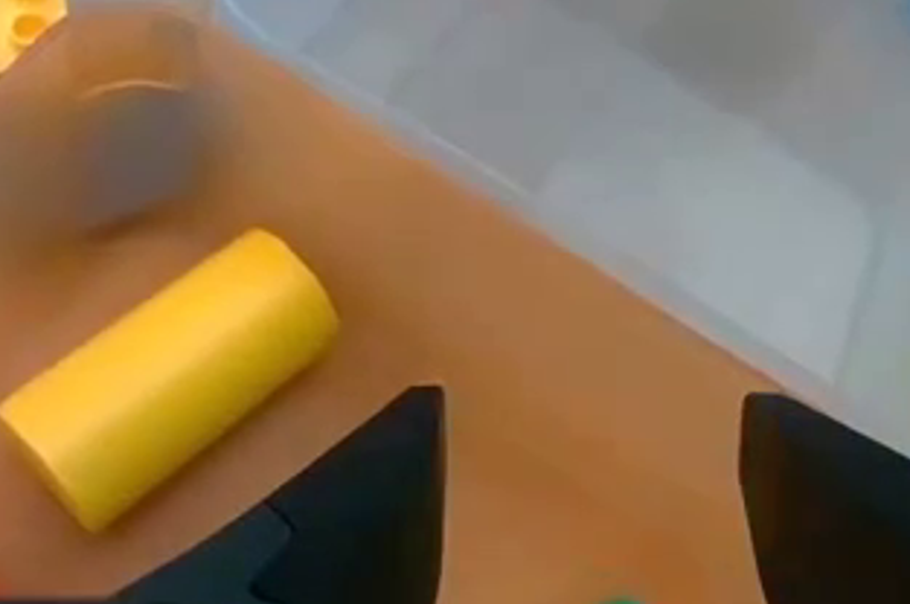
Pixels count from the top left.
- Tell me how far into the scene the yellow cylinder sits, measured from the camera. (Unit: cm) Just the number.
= 17.0
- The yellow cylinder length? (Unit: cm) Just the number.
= 6.0
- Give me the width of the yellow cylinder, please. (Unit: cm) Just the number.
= 2.9
